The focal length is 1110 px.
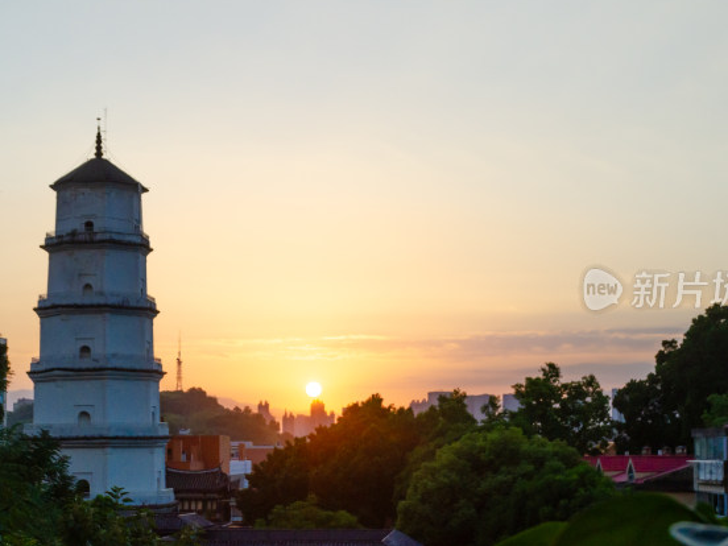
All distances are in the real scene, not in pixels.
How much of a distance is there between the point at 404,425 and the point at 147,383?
14142mm

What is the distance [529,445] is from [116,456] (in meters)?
13.4

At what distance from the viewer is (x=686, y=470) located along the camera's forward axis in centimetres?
3406

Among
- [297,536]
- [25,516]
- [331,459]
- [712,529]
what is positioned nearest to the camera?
[712,529]

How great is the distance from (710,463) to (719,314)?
2222cm

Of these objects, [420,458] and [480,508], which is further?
[420,458]

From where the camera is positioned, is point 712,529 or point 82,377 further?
point 82,377

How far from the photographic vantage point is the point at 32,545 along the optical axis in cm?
1049

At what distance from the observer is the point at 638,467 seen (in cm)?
3867

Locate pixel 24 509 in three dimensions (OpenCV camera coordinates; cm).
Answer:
(-446, 311, 1449)

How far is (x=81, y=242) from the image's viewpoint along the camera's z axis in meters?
35.7

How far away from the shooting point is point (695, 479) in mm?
29694

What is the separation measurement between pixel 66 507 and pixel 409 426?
33.2 metres

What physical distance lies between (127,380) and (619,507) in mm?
36404

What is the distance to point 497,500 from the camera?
99.8 feet

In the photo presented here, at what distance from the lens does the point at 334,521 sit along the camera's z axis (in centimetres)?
3849

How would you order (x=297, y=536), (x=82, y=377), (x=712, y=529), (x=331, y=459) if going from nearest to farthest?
(x=712, y=529), (x=297, y=536), (x=82, y=377), (x=331, y=459)

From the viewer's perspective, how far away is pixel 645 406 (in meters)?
49.7

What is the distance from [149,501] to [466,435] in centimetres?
1044

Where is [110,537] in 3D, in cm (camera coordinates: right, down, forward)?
(-305, 318, 1329)

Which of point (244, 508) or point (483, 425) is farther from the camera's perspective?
point (244, 508)

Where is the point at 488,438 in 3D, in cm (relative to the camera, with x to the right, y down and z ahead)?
(367, 487, 3274)

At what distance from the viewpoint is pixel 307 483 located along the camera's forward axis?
46.3 m
